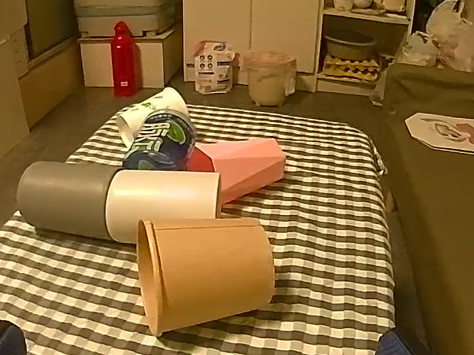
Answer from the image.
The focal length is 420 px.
<question>With the camera turning rightward, would whatever is at the centre of the current view leave the shot earlier or later than the red bottle at x=125, y=82?</question>
<answer>later</answer>
<question>If a hook dragged the red bottle at x=125, y=82 horizontally until it reached the nearer side edge of the picture, would it move right or left?</question>
<answer>left</answer>
<question>By the rule that equal-sized things look smaller with distance, which of two equal-sized objects at these positions would seem largest, the brown paper cup at x=201, y=270 or the red bottle at x=125, y=82?</question>
<answer>the brown paper cup</answer>
